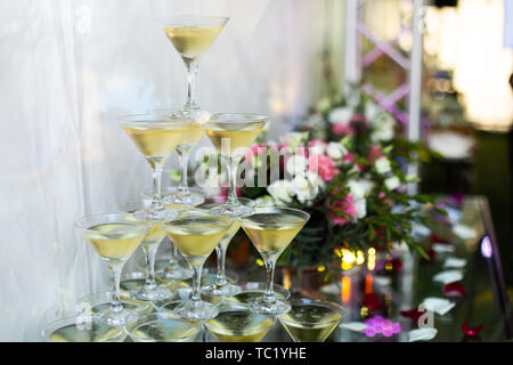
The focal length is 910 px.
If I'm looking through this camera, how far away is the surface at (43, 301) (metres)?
1.343 metres

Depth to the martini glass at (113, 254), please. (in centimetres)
124.9 centimetres

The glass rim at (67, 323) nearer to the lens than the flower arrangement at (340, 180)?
yes

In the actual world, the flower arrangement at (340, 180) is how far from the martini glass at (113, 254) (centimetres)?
62.2 centimetres

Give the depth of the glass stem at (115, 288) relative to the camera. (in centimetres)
129.0 centimetres

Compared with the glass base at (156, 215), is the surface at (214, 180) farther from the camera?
yes

